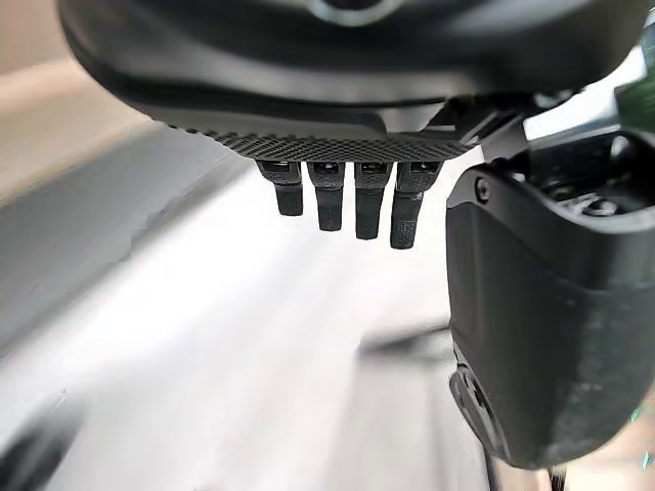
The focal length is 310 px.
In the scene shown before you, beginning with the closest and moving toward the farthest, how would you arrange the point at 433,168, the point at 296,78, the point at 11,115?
the point at 296,78, the point at 433,168, the point at 11,115

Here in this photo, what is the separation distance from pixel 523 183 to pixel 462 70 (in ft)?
0.087

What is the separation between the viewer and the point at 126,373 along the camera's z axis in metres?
0.462

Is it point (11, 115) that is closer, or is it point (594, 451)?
point (594, 451)

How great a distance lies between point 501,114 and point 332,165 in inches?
2.54

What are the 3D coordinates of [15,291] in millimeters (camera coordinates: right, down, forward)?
(-317, 33, 293)

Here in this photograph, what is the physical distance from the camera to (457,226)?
3.19 inches

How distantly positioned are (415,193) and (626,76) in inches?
3.09

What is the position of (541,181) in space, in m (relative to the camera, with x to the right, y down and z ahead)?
(0.040, -0.015, 0.062)

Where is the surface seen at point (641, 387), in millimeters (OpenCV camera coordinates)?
(59, 26, 60)

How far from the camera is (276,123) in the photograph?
60 millimetres

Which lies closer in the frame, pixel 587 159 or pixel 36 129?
pixel 587 159

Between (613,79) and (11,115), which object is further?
(11,115)

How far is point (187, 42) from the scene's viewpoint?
0.045 meters

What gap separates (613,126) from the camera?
6.3 cm

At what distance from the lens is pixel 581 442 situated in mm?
69

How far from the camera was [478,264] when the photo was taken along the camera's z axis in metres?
0.075

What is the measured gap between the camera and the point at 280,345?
0.619 metres

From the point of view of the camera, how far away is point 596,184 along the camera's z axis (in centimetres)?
6.1

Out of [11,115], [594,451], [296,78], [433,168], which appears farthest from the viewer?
[11,115]

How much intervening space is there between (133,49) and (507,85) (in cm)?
5.9
